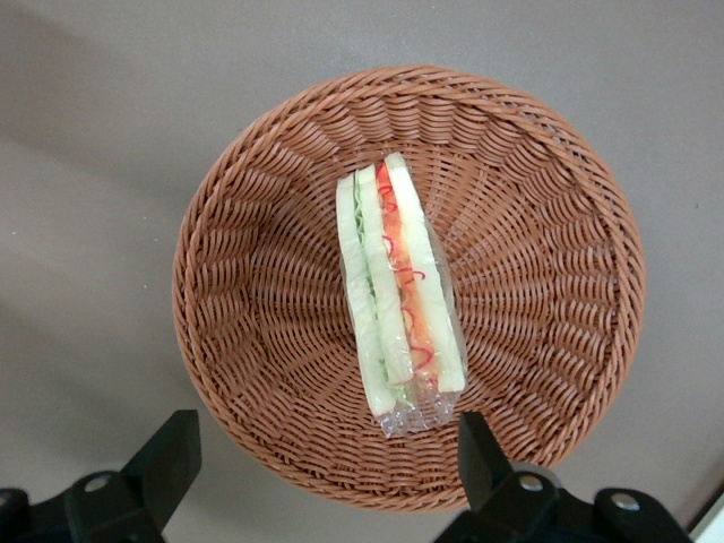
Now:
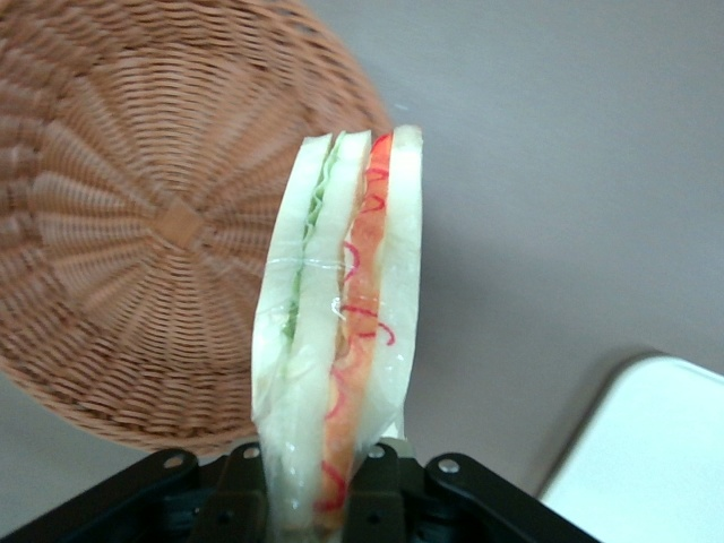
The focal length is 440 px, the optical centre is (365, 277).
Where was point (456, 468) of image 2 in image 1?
on the gripper
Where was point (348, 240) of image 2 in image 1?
moved
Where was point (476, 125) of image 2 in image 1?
[670, 221]
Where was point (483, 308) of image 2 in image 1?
[652, 377]
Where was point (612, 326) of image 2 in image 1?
out of view
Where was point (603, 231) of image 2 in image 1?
out of view
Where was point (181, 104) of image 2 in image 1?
hidden
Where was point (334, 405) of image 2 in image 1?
moved
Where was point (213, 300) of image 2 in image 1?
hidden
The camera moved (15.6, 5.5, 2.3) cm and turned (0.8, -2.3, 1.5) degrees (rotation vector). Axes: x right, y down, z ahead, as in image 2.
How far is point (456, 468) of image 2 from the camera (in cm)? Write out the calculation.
Same point in image 1: it moves with the camera, so can't triangulate
Estimated depth ≈ 10.7 cm
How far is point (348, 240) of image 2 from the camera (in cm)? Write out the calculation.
Same point in image 1: it moved, so can't triangulate
Estimated depth ≈ 13.6 cm
